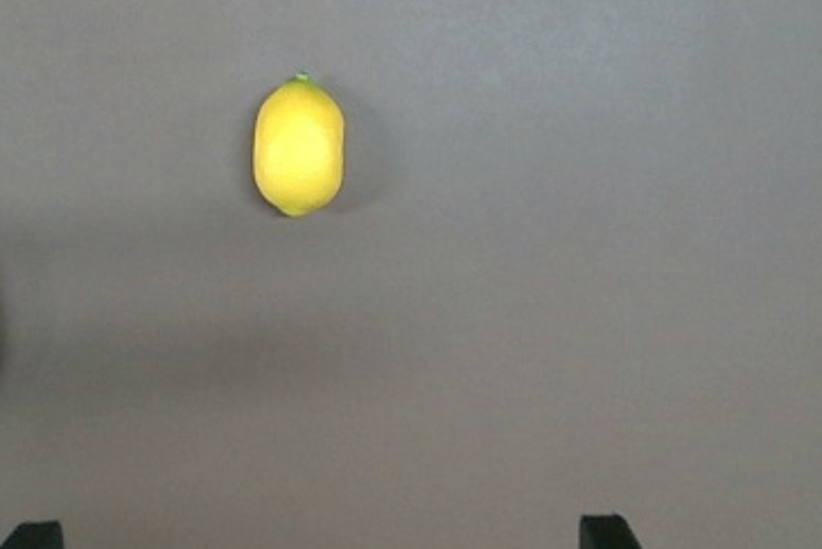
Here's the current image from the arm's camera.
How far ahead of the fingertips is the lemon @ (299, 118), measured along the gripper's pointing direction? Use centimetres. 40cm
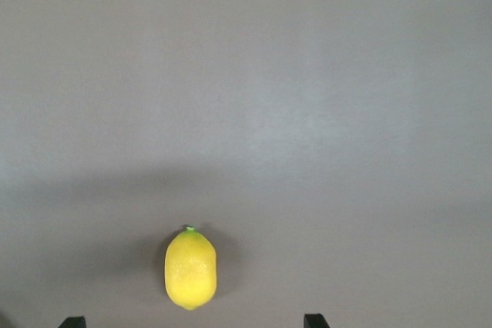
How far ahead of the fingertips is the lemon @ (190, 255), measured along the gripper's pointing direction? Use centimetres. 23cm
